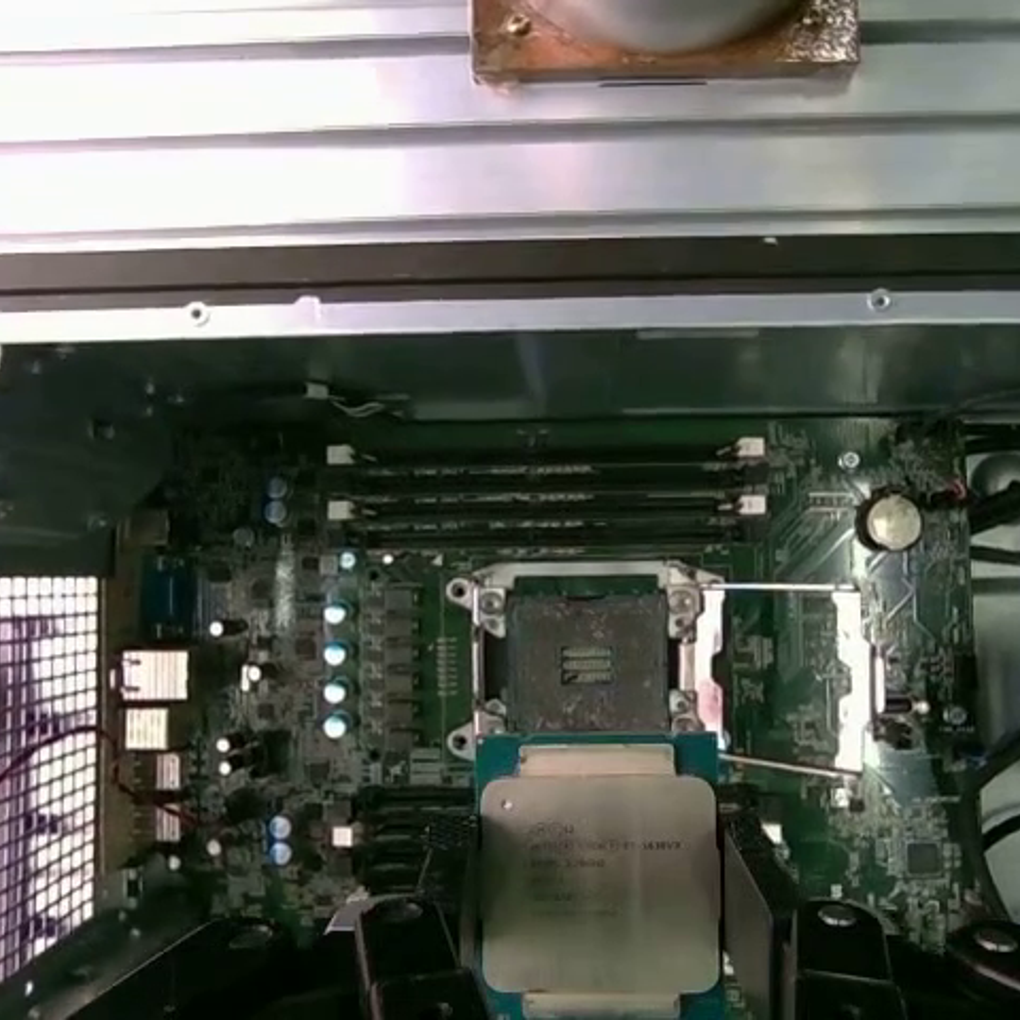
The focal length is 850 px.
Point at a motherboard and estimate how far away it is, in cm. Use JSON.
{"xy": [387, 593], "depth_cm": 30.9}
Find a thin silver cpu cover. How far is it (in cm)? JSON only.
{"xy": [600, 902], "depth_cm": 15.0}
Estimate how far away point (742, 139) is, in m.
0.342
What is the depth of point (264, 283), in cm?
17.0
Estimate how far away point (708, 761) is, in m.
0.159
